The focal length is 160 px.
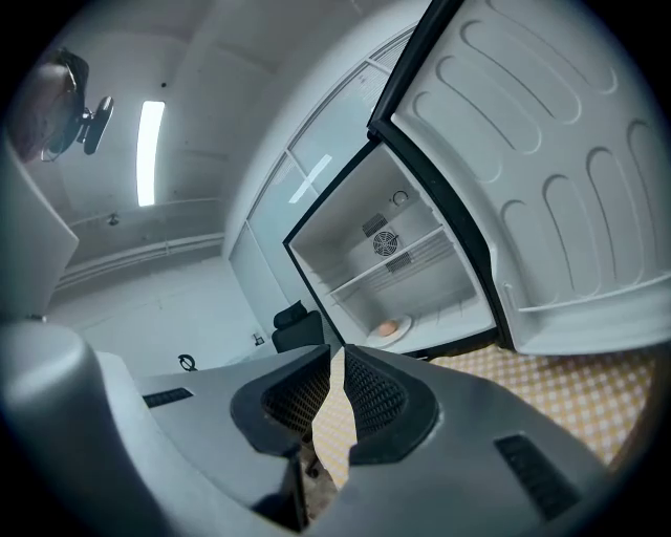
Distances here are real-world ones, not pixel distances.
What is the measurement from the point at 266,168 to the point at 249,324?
2.370 meters

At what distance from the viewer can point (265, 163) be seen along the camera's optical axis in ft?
4.982

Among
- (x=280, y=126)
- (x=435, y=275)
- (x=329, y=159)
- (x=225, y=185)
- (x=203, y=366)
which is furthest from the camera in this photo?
(x=225, y=185)

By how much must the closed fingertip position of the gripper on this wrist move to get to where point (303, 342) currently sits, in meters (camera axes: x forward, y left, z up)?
(1.087, 0.259, -0.546)

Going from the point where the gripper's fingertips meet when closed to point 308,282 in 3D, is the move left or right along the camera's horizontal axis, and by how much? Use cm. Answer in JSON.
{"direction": "left", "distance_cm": 7.6}

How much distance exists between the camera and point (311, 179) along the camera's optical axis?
1273 millimetres

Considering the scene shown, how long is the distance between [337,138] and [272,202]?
96.4 centimetres

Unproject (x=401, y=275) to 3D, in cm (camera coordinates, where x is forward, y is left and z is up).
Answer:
(51.5, -21.9, -2.4)

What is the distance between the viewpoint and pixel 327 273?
1.710 ft

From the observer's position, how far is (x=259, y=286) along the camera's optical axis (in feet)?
7.063

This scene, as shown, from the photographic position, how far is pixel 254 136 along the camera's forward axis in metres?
1.533

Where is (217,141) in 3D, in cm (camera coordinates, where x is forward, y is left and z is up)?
(163.0, 176.2, 188.4)

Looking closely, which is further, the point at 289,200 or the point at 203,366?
the point at 203,366

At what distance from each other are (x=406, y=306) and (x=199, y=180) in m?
3.334

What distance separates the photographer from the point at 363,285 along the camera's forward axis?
1.962 feet

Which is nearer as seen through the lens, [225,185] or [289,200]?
[289,200]

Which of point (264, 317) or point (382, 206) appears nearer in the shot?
point (382, 206)

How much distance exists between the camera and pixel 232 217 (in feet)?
7.122

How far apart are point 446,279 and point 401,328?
0.669 ft

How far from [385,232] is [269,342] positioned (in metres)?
2.365

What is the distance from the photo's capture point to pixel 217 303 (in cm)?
223.3

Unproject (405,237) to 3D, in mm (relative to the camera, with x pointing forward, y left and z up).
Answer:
(472, -217, 97)

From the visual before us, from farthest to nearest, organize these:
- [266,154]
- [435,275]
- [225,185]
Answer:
1. [225,185]
2. [266,154]
3. [435,275]

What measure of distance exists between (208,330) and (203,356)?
393mm

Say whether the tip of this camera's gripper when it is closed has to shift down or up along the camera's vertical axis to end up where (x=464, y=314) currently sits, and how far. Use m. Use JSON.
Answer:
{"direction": "down", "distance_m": 0.055}

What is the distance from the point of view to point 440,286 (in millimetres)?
440

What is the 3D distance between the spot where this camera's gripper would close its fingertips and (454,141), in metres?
0.264
